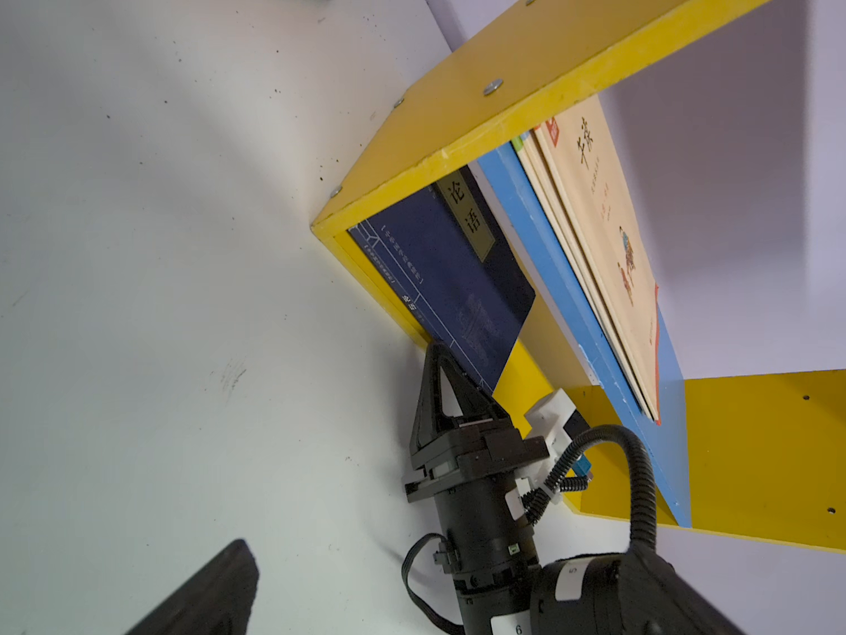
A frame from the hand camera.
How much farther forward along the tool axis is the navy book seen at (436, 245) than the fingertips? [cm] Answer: about 25.5 cm
